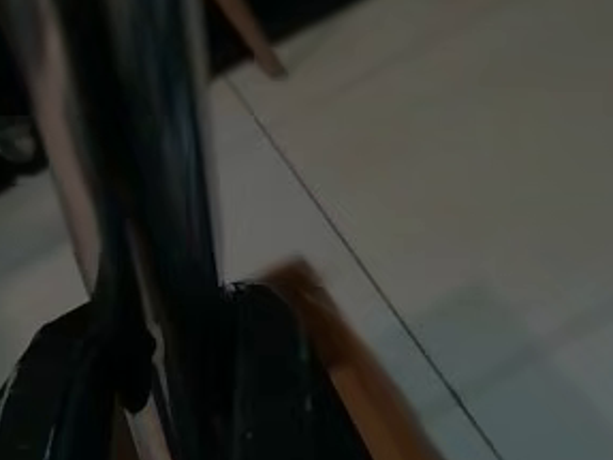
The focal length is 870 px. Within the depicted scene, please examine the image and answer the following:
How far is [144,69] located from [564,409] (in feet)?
2.53

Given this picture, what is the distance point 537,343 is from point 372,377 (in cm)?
22.2

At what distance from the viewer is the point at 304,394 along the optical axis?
0.08 metres

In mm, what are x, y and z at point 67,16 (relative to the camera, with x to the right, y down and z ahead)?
(-20, -18, 72)

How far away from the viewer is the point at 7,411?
80mm

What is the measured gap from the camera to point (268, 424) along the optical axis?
2.90 inches

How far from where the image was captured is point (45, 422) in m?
0.08

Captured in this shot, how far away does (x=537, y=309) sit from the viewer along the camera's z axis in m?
0.86

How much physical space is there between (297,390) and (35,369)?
28mm

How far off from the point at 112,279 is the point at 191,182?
14mm

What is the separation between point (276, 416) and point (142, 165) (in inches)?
1.03

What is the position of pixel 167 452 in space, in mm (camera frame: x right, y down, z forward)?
(-17, 27, 103)

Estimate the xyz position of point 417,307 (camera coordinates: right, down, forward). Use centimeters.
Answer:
(11.6, 8.0, 91.0)

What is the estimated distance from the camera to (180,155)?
0.08 m

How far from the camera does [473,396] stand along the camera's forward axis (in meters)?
0.82

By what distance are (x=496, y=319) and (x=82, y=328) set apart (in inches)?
31.90

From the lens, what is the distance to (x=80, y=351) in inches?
3.47

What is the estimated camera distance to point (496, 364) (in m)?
0.84
